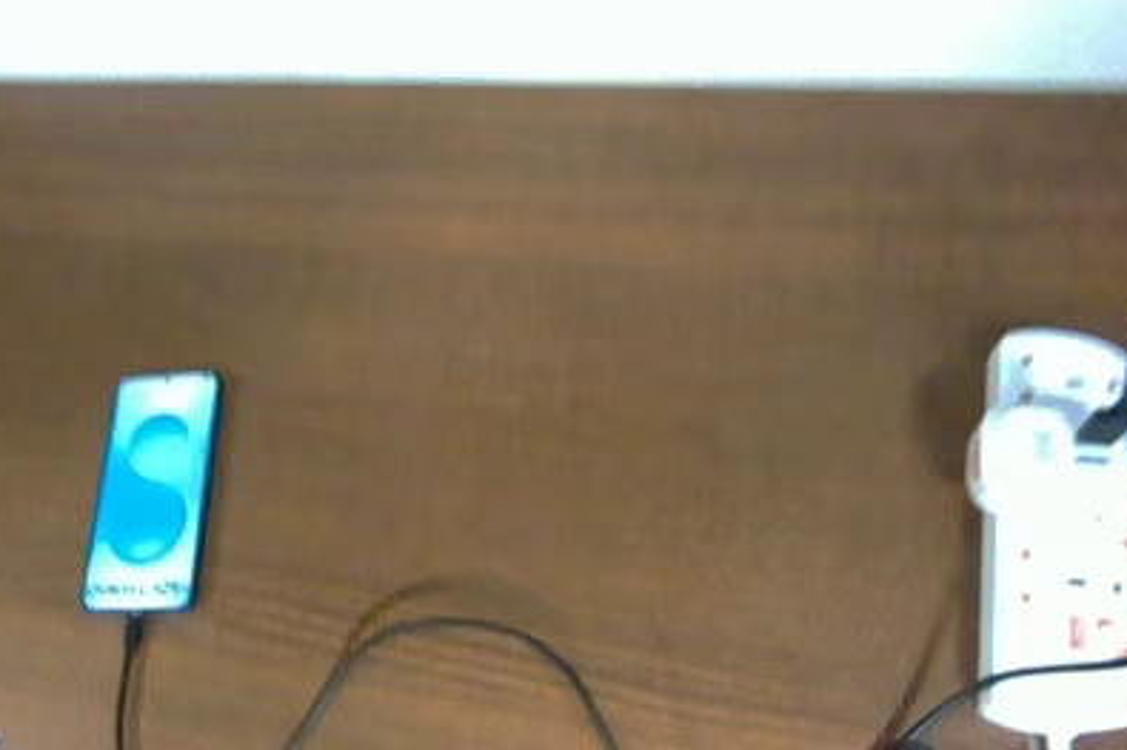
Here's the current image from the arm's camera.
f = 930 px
The longest visible dimension of the phone is 0.16 m.
